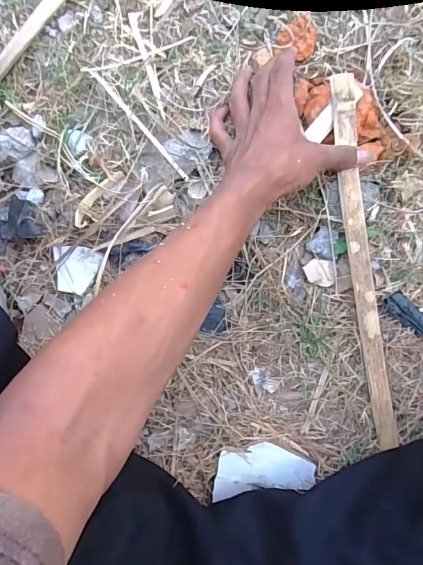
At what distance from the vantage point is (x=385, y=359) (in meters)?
0.387

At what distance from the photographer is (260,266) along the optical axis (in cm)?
40.1

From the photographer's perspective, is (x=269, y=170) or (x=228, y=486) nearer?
(x=269, y=170)

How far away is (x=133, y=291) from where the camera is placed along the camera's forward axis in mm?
227

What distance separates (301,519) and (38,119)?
445 millimetres

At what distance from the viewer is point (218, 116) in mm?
392

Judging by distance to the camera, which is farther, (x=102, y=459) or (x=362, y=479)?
(x=362, y=479)

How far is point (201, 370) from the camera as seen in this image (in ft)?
1.360

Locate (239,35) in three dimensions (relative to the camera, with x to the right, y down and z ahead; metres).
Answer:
(0.029, -0.251, 0.405)

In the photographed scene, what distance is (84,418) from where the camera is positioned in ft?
0.612

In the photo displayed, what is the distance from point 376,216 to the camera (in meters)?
0.393

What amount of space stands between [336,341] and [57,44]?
0.410 metres

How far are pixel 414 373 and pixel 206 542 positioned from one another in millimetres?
249

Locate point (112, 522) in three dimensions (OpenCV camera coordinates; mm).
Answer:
(-63, 153, 253)

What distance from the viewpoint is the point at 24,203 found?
396mm

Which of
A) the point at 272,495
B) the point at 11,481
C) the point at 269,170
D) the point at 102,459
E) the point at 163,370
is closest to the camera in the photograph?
the point at 11,481

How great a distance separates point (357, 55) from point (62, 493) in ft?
1.459

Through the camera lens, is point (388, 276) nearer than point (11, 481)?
No

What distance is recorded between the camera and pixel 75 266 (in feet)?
1.397

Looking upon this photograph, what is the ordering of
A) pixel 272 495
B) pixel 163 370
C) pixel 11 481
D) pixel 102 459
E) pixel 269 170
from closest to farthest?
pixel 11 481, pixel 102 459, pixel 163 370, pixel 269 170, pixel 272 495

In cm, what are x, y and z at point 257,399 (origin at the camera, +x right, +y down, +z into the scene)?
(4.7, 11.9, 40.6)

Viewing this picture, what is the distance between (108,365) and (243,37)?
0.366 metres

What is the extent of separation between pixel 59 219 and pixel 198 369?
0.213 metres
